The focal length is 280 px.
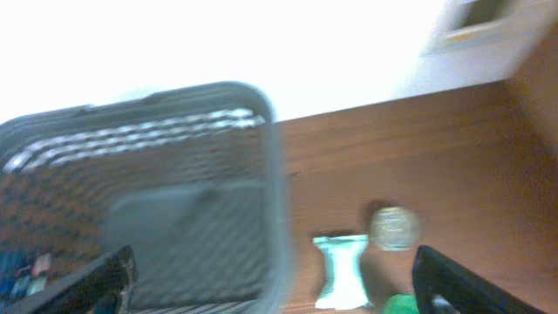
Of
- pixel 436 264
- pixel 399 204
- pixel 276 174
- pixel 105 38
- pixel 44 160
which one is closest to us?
pixel 436 264

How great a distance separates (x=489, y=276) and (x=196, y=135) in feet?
1.811

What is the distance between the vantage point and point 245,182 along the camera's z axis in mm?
599

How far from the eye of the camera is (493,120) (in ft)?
2.009

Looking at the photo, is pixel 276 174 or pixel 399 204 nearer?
pixel 276 174

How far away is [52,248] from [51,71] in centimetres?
29.7

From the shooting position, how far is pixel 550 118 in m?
0.560

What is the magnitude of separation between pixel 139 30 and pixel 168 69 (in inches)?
3.36

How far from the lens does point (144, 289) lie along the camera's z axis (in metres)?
0.525

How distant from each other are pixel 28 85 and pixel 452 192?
0.807m

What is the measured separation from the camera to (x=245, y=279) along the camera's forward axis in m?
0.515

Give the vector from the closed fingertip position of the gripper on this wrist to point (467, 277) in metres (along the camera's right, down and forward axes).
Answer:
(0.048, -0.004, -0.024)

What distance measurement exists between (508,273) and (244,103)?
525mm

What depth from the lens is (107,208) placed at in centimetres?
58.9

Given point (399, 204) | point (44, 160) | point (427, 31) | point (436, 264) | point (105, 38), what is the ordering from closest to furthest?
point (436, 264) → point (105, 38) → point (44, 160) → point (427, 31) → point (399, 204)

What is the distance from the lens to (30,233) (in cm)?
43.9

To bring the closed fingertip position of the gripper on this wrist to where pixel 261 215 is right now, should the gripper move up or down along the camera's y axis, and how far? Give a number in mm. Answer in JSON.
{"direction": "down", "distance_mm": 85}

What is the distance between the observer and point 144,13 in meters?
0.405

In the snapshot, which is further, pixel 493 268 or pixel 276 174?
pixel 493 268

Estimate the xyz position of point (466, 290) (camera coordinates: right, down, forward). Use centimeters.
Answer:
(4.7, 3.3, 6.8)

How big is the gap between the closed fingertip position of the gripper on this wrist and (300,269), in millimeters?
469

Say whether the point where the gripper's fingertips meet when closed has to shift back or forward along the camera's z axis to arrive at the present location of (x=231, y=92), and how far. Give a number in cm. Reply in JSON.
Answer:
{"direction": "forward", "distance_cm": 29.9}

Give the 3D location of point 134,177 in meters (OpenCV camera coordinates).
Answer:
(-0.283, 0.043, 0.562)

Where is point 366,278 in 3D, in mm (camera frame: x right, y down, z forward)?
(162, 220, 504)

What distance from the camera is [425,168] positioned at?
58.3 cm

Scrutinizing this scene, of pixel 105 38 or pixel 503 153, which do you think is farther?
pixel 503 153

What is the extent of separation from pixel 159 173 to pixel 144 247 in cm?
15.5
